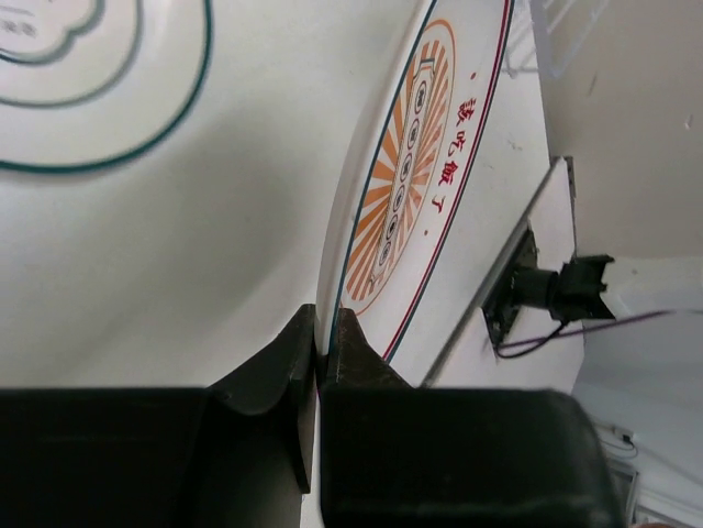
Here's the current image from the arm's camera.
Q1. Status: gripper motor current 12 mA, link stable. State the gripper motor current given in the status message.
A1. 12 mA

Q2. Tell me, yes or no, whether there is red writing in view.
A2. Yes, there are red Chinese characters in view.

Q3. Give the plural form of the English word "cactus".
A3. The plural of "cactus" is "cacti" or "cactuses".

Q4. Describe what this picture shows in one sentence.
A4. A black gripper holds the rim of a white plate decorated with an orange sunburst and red Chinese characters, above a white surface with another green-lined plate or design at the upper left.

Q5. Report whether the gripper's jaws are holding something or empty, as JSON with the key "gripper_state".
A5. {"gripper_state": "holding something"}

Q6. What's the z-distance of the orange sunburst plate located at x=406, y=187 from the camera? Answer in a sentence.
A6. Its depth is about 18.4 cm.

